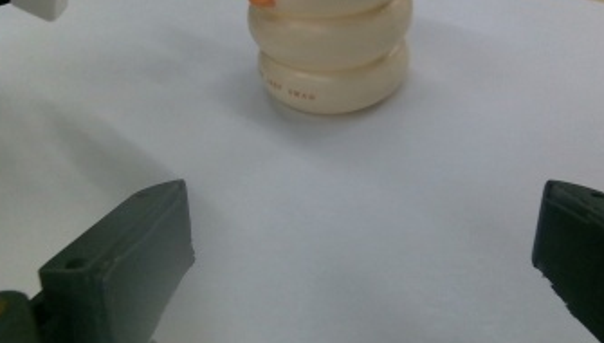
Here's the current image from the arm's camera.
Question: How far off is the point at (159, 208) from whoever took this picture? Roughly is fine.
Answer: 81 mm

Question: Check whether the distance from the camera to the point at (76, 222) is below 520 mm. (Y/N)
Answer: Y

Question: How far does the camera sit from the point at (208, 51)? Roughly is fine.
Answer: 331 mm

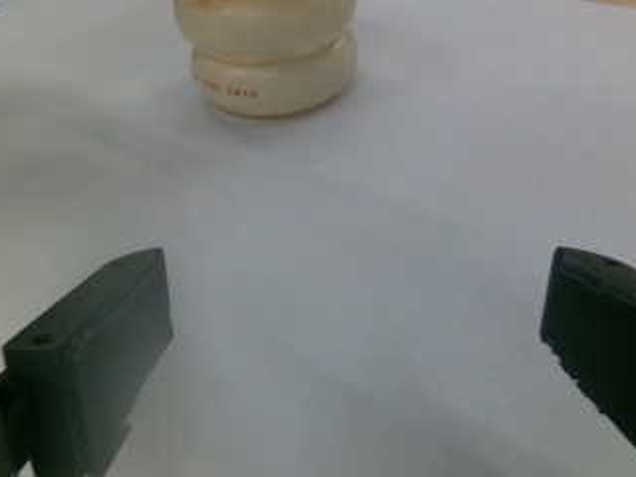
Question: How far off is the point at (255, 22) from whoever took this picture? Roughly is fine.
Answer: 208 mm

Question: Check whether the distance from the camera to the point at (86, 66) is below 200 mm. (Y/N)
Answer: N

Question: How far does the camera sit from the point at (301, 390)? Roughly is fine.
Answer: 141 mm

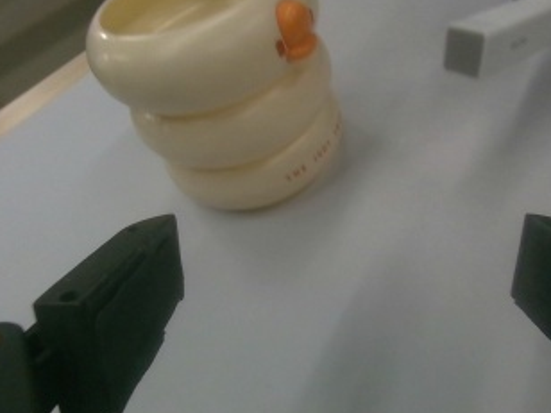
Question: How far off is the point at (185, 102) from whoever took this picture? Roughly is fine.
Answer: 154 mm

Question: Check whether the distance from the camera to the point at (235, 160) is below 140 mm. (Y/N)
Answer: N

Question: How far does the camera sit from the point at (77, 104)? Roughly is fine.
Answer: 338 mm

